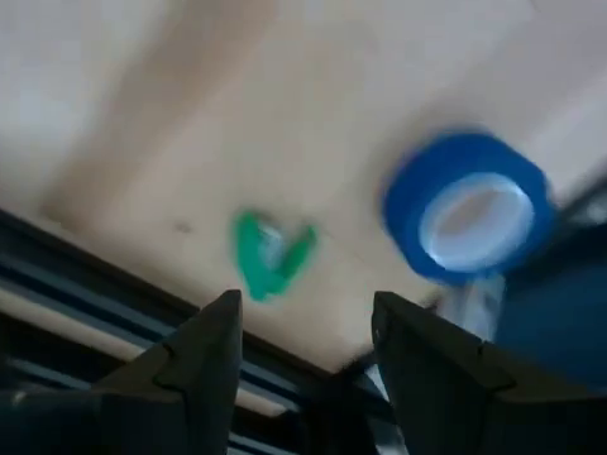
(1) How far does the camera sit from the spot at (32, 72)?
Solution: 13.0 cm
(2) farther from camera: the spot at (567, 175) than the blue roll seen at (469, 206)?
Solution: yes
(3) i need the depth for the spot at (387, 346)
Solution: 9.5 cm
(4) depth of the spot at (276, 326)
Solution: 22.1 cm
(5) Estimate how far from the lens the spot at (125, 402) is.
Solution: 3.8 cm
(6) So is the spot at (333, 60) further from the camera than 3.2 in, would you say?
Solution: yes
